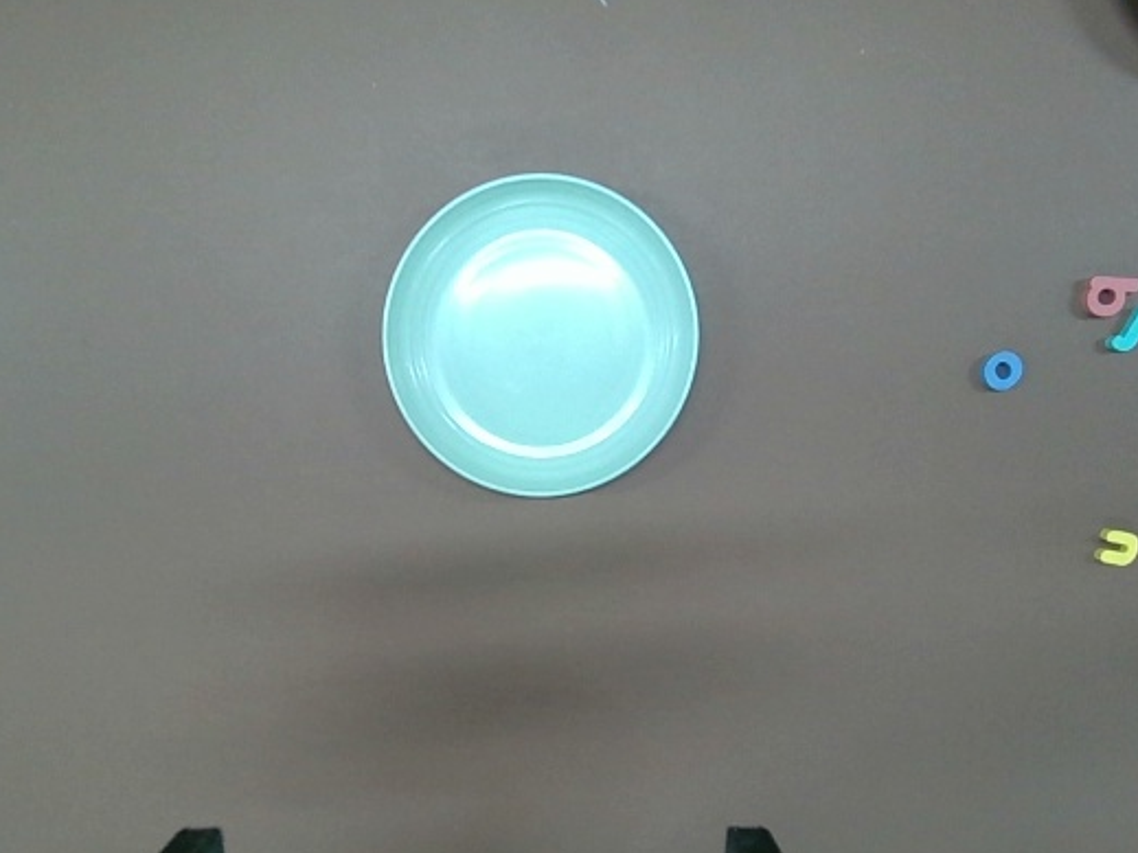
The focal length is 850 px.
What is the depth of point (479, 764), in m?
0.62
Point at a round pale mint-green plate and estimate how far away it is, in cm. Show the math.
Pixel: (540, 323)
Edge pixels: (428, 223), (652, 447)
Size in pixels = √((652 - 428)² + (447 - 223)²) = 317 px
Actual size ≈ 19.8 cm
Distance from the camera = focal length × actual size / size in pixels = 850 × 19.8 / 317 = 53.1 cm
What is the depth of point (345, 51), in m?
0.52
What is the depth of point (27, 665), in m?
0.60
